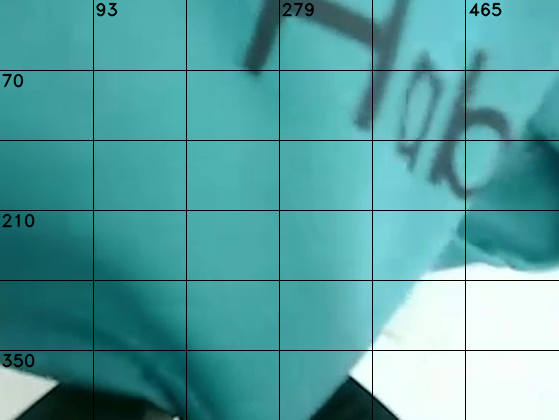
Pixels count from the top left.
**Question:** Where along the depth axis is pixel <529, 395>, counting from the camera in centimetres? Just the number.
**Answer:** 19.5

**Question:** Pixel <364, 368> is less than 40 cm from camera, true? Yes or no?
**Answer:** Yes

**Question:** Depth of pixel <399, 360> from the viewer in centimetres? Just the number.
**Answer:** 19.0

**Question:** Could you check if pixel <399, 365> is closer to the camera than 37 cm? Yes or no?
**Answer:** Yes

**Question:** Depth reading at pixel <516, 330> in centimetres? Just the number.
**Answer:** 18.6

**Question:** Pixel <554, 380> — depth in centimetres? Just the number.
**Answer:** 19.3

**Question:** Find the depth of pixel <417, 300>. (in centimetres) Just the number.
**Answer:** 18.3

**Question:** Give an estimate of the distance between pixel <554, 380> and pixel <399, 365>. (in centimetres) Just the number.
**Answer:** 4.4

